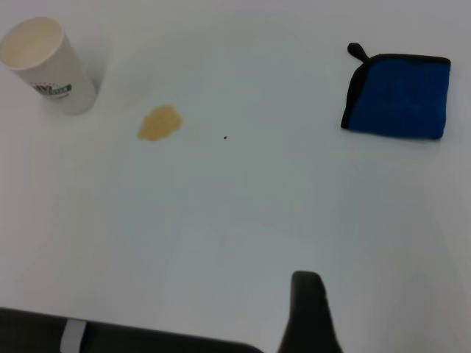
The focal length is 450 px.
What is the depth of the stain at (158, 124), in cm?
60.7
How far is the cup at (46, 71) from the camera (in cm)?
56.1
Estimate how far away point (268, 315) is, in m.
0.46
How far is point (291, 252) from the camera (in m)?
0.49
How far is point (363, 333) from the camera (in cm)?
44.1
